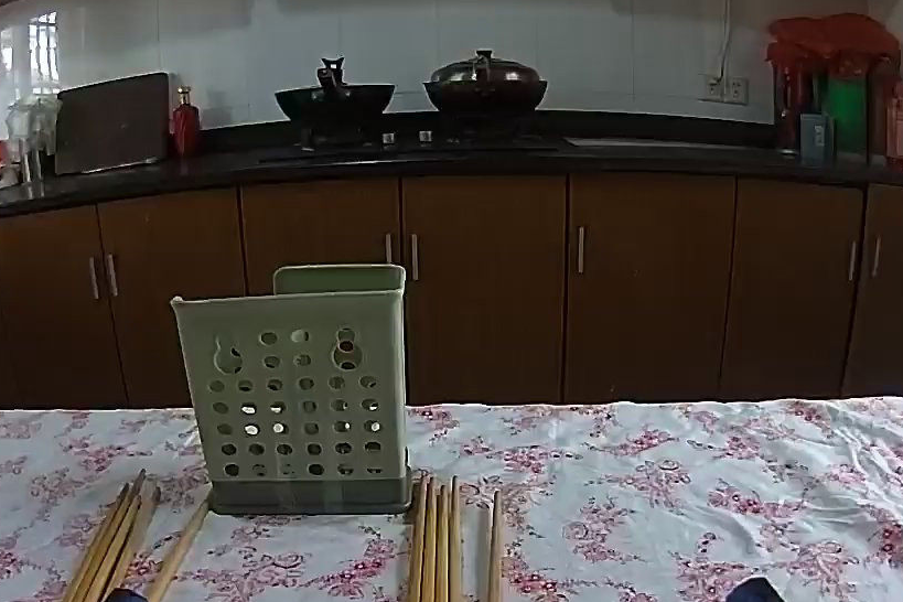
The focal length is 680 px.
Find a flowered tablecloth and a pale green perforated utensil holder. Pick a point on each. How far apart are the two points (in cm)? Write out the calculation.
Flowered tablecloth: pixel (827, 516), depth ≈ 39.1 cm
Pale green perforated utensil holder: pixel (292, 397), depth ≈ 38.7 cm
Difference in the image plane ≈ 34.8 cm
Depth difference = 39.1 - 38.7 = 0.4 cm
Total distance = sqrt(difference in the image plane^2 + depth difference^2) = sqrt(34.8^2 + 0.4^2) = 34.8 cm
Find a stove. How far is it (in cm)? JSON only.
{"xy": [406, 139], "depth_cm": 165.8}
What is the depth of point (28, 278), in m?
1.543
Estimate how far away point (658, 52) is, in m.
1.824
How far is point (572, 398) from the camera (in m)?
1.669
